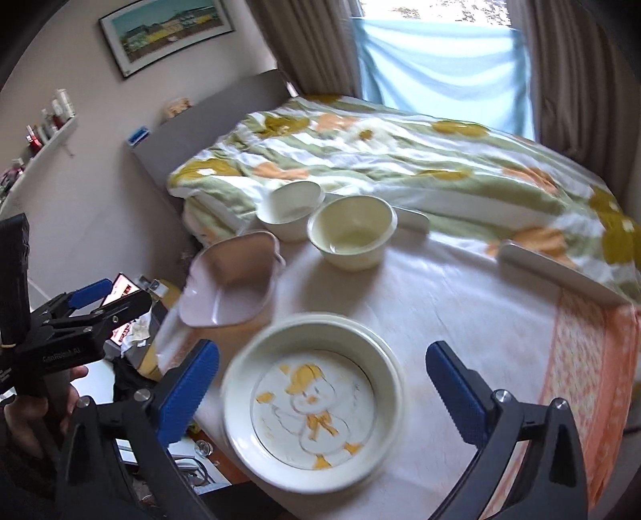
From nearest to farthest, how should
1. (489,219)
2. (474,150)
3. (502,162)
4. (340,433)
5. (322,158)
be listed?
(340,433) < (489,219) < (502,162) < (474,150) < (322,158)

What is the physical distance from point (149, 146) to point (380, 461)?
1.31 meters

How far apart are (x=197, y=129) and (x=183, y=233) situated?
579 millimetres

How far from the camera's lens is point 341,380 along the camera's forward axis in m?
0.22

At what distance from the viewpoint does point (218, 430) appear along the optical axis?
0.23m

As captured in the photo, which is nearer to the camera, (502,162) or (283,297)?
(283,297)

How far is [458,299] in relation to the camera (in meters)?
0.26

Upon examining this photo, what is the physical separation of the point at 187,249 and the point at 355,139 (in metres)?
1.05

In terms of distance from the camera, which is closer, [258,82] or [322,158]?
[322,158]

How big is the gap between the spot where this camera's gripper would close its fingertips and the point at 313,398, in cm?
12.6

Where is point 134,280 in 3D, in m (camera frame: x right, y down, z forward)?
(-1.013, 0.041, 1.055)

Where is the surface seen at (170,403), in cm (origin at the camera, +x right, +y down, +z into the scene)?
(-5.2, 4.5, 6.4)

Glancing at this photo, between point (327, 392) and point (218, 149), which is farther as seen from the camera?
point (218, 149)

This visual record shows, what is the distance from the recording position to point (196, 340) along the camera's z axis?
0.32 meters

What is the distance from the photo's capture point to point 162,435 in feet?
0.18

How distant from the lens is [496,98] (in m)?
0.78

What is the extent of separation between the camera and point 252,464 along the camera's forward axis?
0.17 m

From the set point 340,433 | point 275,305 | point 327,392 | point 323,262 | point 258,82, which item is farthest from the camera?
point 258,82

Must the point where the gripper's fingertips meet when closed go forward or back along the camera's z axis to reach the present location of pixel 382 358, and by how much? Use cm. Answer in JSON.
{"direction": "forward", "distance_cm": 7.3}

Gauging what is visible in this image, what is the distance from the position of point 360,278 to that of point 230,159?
0.96m

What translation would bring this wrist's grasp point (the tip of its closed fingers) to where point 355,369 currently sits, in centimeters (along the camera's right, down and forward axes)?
(3.2, 5.8, 9.8)

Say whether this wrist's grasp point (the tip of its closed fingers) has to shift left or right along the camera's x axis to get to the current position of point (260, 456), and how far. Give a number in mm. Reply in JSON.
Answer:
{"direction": "left", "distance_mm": 61}

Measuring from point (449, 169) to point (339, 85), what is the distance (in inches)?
39.92

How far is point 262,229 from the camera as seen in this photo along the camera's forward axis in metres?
0.41

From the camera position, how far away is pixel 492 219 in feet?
1.66

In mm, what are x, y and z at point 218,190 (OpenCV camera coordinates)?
(-328, -263, 703)

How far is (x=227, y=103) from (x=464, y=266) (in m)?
1.39
